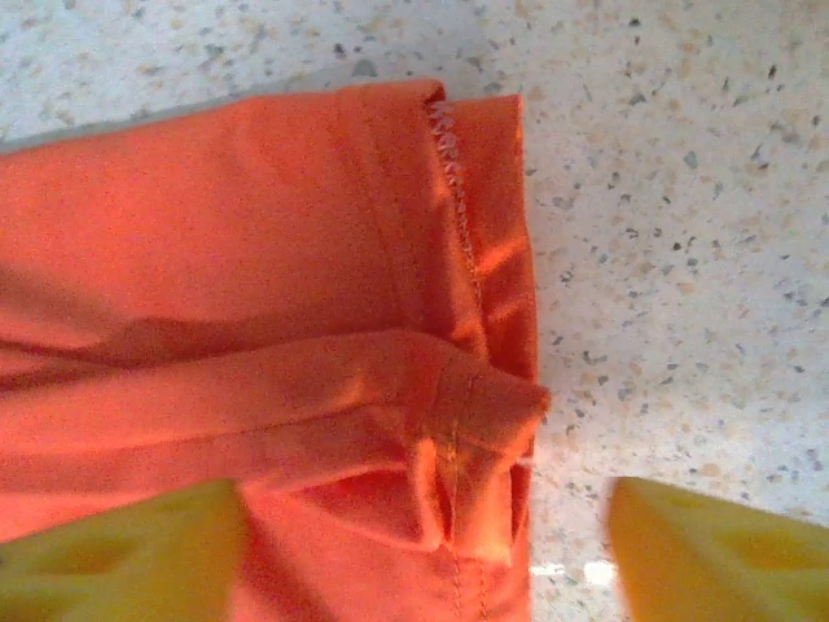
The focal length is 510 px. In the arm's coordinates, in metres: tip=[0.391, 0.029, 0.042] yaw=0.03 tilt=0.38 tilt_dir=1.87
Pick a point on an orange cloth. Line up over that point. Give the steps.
Orange cloth: pixel (268, 292)
Spot straight below the gripper: (429, 481)
Gap right in the picture ≈ -0.039 m
Gap up in the picture ≈ 0.038 m
Picture right, in the arm's axes = (cos(yaw), sin(yaw)) = (cos(0.03), sin(0.03)) = (1.000, 0.030)
Picture up, in the arm's axes = (-sin(yaw), cos(yaw)) = (-0.030, 1.000)
Move = gap right * picture right + gap up * picture up = -0.039 * (1.000, 0.030) + 0.038 * (-0.030, 1.000) = (-0.040, 0.037) m
Target = tip + move = (0.391, 0.029) + (-0.040, 0.037) = (0.351, 0.066) m
Length of the move = sqrt((-0.040)^2 + 0.037^2) = 0.054 m
Lined up to begin with (within 0.02 m)? 0.054 >= 0.02, so no
